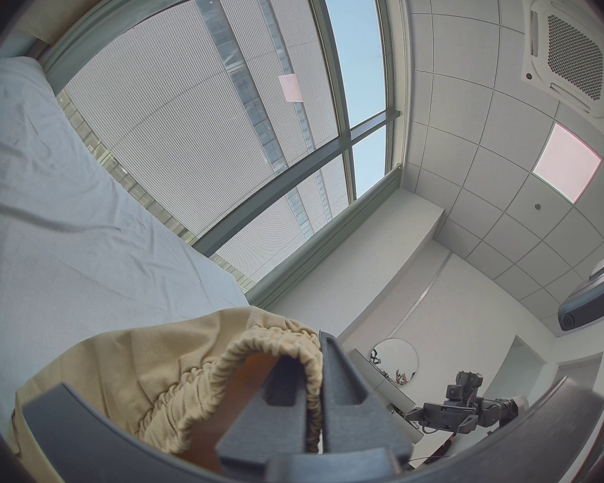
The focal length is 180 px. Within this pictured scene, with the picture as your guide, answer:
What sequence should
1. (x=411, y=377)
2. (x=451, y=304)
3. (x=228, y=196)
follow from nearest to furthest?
(x=228, y=196)
(x=411, y=377)
(x=451, y=304)

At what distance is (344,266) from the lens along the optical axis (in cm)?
210.6

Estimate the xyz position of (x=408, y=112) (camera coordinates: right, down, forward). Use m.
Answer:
(1.205, -1.476, 1.605)

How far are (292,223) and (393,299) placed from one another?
1.882m

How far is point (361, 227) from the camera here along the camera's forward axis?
2.325 meters

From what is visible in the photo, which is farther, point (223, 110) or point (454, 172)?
point (454, 172)

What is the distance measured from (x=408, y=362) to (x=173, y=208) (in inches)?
121.54

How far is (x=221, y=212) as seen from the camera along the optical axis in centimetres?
132.2

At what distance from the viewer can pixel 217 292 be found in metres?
0.962

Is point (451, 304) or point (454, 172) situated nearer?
point (454, 172)

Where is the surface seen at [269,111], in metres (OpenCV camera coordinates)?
(-0.237, -0.905, 1.100)

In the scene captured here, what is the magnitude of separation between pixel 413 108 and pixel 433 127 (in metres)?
0.312

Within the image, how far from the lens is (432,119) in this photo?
4.832 feet

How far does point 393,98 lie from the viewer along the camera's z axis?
5.491ft

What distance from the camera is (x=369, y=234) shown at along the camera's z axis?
2250 mm

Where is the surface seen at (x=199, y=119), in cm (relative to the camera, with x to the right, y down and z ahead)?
(-61.0, -71.4, 86.5)

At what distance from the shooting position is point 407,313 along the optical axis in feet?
7.438

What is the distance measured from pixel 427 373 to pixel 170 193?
3.395 metres

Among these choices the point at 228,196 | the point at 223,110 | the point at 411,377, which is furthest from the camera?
the point at 411,377

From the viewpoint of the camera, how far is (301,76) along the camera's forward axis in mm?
1053

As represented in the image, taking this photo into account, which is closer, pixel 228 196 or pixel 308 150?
pixel 228 196

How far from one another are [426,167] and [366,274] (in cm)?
161.7

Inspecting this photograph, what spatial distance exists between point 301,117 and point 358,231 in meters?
1.535
